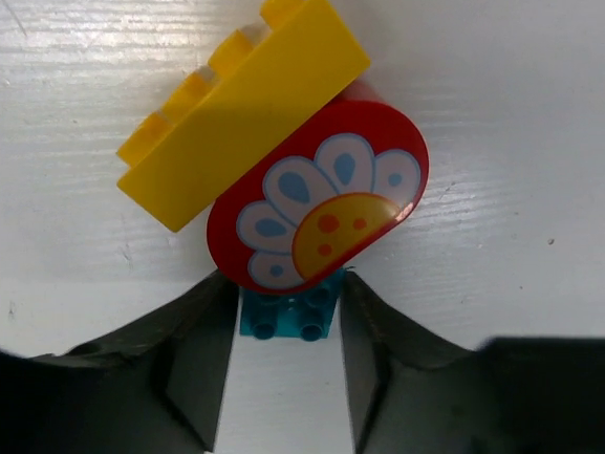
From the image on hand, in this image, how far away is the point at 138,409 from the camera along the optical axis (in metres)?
0.06

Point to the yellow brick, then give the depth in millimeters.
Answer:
(240, 107), 93 millimeters

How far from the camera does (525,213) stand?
152 mm

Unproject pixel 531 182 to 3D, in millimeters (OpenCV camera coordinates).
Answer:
(81, -16, 145)

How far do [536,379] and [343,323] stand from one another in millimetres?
101

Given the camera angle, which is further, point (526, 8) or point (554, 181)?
point (554, 181)

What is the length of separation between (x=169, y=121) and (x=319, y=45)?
3.8 cm

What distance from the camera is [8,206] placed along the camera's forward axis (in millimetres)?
129

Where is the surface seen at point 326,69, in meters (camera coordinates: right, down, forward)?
(0.005, -0.034, 0.090)

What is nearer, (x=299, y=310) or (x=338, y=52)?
(x=338, y=52)

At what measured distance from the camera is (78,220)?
0.441 feet

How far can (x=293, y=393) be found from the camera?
0.610 feet

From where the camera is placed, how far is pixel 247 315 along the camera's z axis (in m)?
0.14

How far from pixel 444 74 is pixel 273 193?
0.07m

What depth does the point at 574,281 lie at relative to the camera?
170 mm

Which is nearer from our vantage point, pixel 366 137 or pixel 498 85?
pixel 366 137

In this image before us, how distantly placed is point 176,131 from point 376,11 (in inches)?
2.56

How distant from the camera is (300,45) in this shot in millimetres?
88
